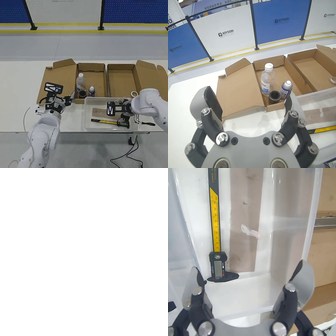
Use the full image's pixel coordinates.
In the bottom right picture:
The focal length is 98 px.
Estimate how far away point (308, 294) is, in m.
0.081
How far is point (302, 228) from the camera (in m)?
0.133
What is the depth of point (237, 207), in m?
0.180
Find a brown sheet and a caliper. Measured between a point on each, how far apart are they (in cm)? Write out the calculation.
Brown sheet: pixel (246, 211), depth ≈ 18.6 cm
Caliper: pixel (214, 221), depth ≈ 17.5 cm
Gap across the image ≈ 6.1 cm
Depth gap = 18.6 − 17.5 = 1.1 cm
Straight-line distance = √(gap across the image² + depth gap²) = √(6.1² + 1.1²) = 6.2 cm
